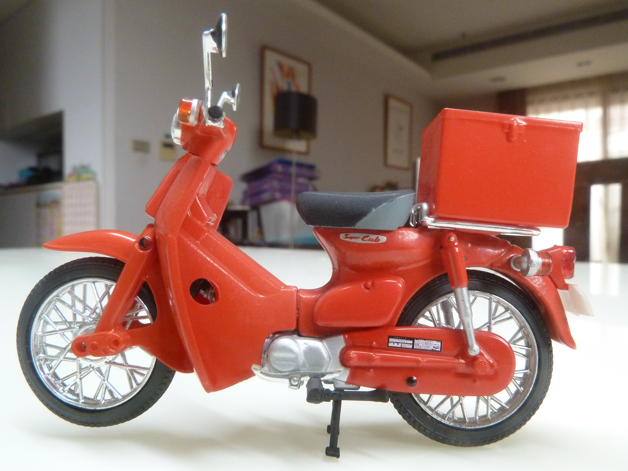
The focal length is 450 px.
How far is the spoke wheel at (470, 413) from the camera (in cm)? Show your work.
Edge pixels: (470, 269), (470, 446)
Physical span ≈ 4.5 cm
Apparent span = 446 − 269 = 177 px
Depth = focal length × physical span / apparent span = 450 × 4.5 / 177 = 11.4 cm
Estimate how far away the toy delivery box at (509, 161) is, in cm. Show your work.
Edge pixels: (420, 160), (574, 176)
Physical span ≈ 3.9 cm
Apparent span = √((574 − 420)² + (176 − 160)²) = 155 px
Depth = focal length × physical span / apparent span = 450 × 3.9 / 155 = 11.3 cm
